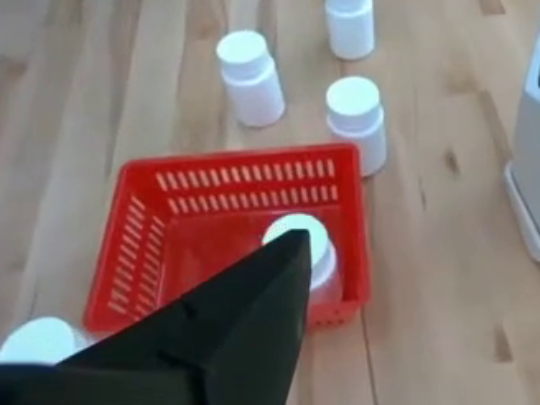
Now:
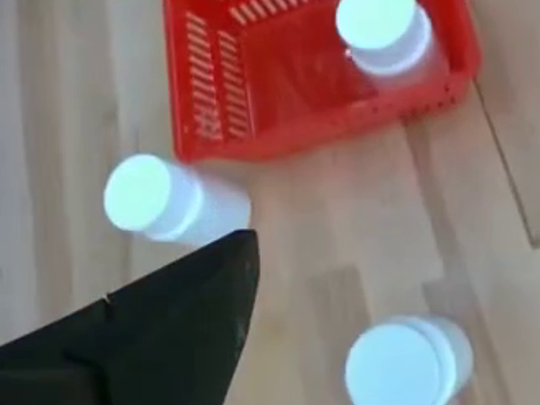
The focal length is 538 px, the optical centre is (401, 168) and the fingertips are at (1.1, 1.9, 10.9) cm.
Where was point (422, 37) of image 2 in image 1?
[329, 263]
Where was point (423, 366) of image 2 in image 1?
out of view
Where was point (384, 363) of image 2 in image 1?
out of view
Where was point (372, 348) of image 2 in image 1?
out of view
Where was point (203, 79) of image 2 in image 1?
[127, 257]
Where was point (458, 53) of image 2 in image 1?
[352, 283]
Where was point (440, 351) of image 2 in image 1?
out of view
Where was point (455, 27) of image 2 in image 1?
[354, 260]
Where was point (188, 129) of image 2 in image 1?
[102, 300]
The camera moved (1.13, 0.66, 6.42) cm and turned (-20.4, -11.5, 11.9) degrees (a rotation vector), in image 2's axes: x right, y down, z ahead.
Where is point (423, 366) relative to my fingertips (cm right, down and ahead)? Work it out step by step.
In image 1: out of view, so can't triangulate
Depth: about 19.4 cm
Right of the camera = (x - centre x) * depth / focal length = (423 - 401) * 19.4 / 538 = 0.8 cm
Down from the camera = (y - centre y) * depth / focal length = (366 - 168) * 19.4 / 538 = 7.1 cm
From the fingertips = (right, down, depth) - fingertips = (0.8, 7.1, 19.4) - (1.1, 1.9, 10.9) = (-0.3, 5.2, 8.5) cm
Would the fingertips close on that exact spot? no
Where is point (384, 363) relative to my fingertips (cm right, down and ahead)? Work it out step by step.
In image 1: out of view, so can't triangulate
Depth: about 19.7 cm
Right of the camera = (x - centre x) * depth / focal length = (384 - 401) * 19.7 / 538 = -0.6 cm
Down from the camera = (y - centre y) * depth / focal length = (363 - 168) * 19.7 / 538 = 7.1 cm
From the fingertips = (right, down, depth) - fingertips = (-0.6, 7.1, 19.7) - (1.1, 1.9, 10.9) = (-1.7, 5.2, 8.8) cm
Would the fingertips close on that exact spot? no
